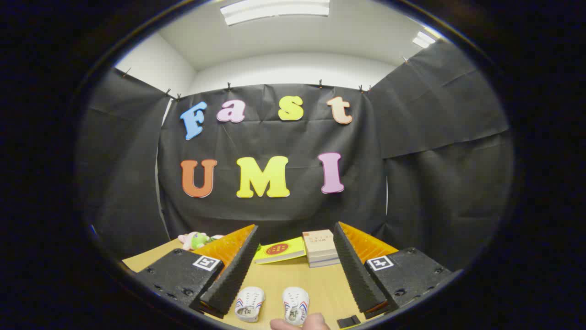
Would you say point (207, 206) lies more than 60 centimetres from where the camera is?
yes
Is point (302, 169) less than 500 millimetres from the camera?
no
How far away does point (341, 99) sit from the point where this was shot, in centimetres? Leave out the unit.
114.1
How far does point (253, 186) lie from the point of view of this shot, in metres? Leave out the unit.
0.982
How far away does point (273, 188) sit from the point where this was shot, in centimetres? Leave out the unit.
98.9
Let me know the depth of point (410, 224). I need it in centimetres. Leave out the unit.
72.7
